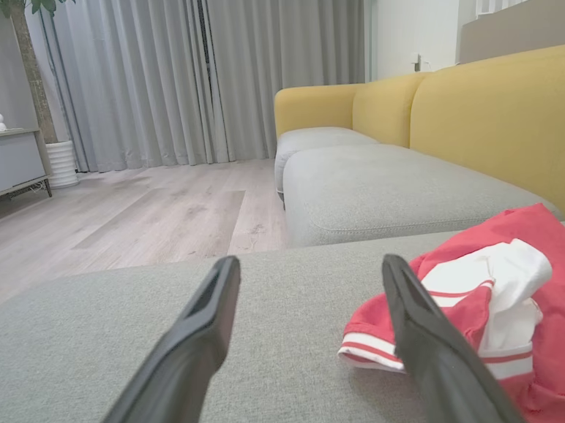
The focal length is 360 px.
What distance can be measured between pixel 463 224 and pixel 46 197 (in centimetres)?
296.4

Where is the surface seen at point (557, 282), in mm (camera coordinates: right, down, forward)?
(208, 53, 250)

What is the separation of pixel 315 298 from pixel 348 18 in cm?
377.8

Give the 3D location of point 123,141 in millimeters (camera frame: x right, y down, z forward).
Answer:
(-1584, -698, 3748)

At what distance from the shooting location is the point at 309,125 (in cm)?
288.2

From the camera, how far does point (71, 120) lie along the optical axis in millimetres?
3660

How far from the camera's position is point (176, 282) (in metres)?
0.429

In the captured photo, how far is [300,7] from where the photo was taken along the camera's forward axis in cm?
349.1

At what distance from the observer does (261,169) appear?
3242mm

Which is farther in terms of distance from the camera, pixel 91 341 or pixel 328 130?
pixel 328 130

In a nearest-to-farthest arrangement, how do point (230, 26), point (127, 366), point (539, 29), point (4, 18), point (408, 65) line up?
point (127, 366), point (539, 29), point (408, 65), point (4, 18), point (230, 26)

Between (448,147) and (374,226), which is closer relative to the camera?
(374,226)

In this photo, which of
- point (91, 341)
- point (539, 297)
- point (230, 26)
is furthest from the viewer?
point (230, 26)

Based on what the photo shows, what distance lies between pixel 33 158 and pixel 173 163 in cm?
136.4

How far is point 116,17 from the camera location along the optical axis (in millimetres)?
3459

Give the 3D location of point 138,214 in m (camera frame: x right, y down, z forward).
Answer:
(-0.824, 0.020, 2.129)

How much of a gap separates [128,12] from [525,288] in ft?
13.311

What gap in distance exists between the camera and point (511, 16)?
138.3cm

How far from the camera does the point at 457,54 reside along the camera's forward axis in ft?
5.951

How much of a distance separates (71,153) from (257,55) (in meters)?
1.892

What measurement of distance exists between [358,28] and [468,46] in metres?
2.101

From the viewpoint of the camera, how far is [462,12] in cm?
174.9

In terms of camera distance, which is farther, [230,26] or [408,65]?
[230,26]
